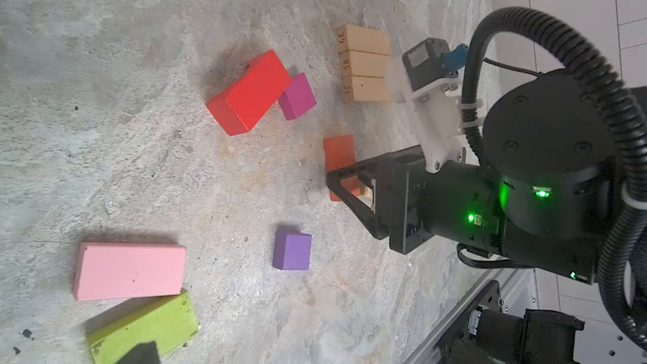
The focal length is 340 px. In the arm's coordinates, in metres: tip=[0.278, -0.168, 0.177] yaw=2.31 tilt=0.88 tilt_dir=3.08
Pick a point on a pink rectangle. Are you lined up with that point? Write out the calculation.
Pink rectangle: pixel (120, 270)
Where the gripper would land if it went straight down: (135, 276)
Gap right in the picture ~ -0.009 m
Gap up in the picture ~ 0.004 m
Picture right, in the arm's axes = (cos(yaw), sin(yaw)) = (cos(2.31), sin(2.31)) = (-0.674, 0.739)
Picture up, in the arm's axes = (-sin(yaw), cos(yaw)) = (-0.739, -0.674)
Move = gap right * picture right + gap up * picture up = -0.009 * (-0.674, 0.739) + 0.004 * (-0.739, -0.674) = (0.003, -0.009) m
New position = tip + move = (0.278, -0.168) + (0.003, -0.009) = (0.281, -0.177) m
Length of the move = sqrt(0.003**2 + (-0.009)**2) = 0.009 m
Lined up (within 0.02 m)? 0.009 < 0.02, so yes
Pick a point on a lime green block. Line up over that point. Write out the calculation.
Lime green block: pixel (164, 323)
Where the gripper would land if it went straight down: (135, 276)
Gap right in the picture ~ 0.019 m
Gap up in the picture ~ -0.031 m
Picture right, in the arm's axes = (cos(yaw), sin(yaw)) = (cos(2.31), sin(2.31)) = (-0.674, 0.739)
Picture up, in the arm's axes = (-sin(yaw), cos(yaw)) = (-0.739, -0.674)
Move = gap right * picture right + gap up * picture up = 0.019 * (-0.674, 0.739) + (-0.031) * (-0.739, -0.674) = (0.010, 0.035) m
New position = tip + move = (0.278, -0.168) + (0.010, 0.035) = (0.288, -0.133) m
Length of the move = sqrt(0.010**2 + 0.035**2) = 0.036 m
Lined up before moving (within 0.02 m)? 0.036 >= 0.02, so no
